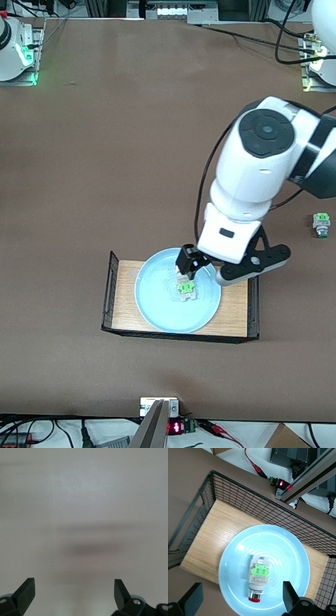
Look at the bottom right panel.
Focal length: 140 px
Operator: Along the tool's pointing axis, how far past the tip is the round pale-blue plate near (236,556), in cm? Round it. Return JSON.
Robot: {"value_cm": 11}
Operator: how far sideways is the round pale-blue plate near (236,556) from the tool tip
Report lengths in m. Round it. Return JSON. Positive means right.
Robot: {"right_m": -0.02}
